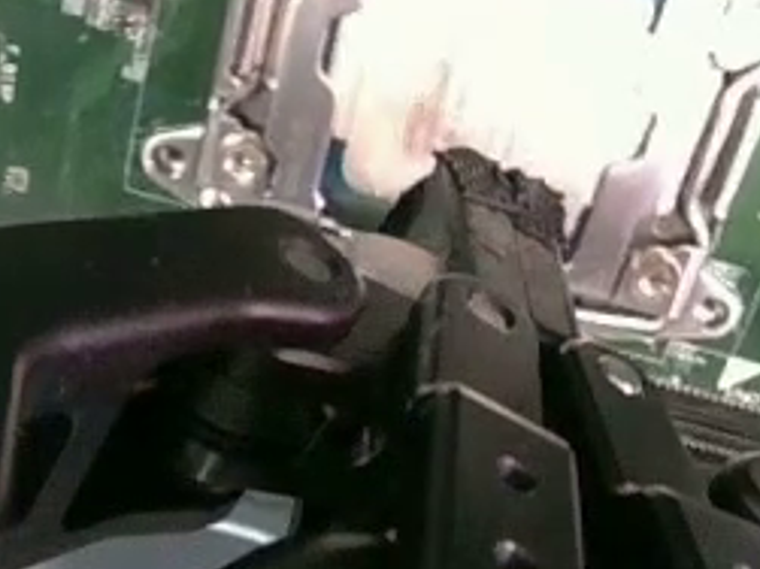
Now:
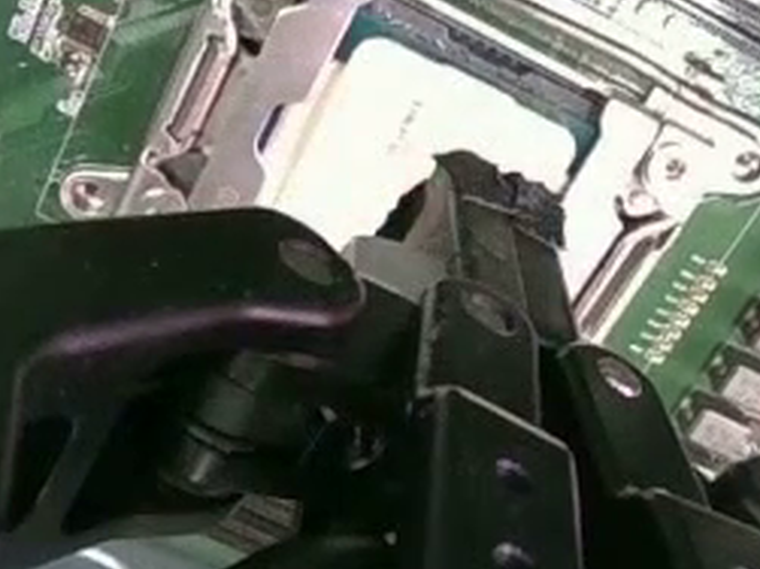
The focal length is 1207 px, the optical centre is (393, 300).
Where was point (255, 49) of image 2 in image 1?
out of view
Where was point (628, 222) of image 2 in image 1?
[726, 76]
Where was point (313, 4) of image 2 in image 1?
out of view
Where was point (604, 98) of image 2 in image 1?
out of view
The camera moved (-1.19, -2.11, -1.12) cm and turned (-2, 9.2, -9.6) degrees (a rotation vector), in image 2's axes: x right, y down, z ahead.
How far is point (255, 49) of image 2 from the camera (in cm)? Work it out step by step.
Match in image 1: out of view, so can't triangulate
Depth ≈ 18.7 cm
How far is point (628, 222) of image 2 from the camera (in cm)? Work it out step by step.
Match in image 1: (726, 76)
Lens distortion: small
With the camera's turn undone = (726, 76) rotated by (2, -9.2, 9.6) degrees = (562, 82)
Parallax in y = 82 - 222 = -140 px
Pixels from centre = 82 - 300 = -218 px
Depth = (focal length · move down - pixels from centre · move ahead) / parallax = (1207 · (-2.11) - (-218) · (-1.12)) / (-140) = (-2546.77 - 244.16) / (-140) = -2790.93 / (-140) = 19.9 cm
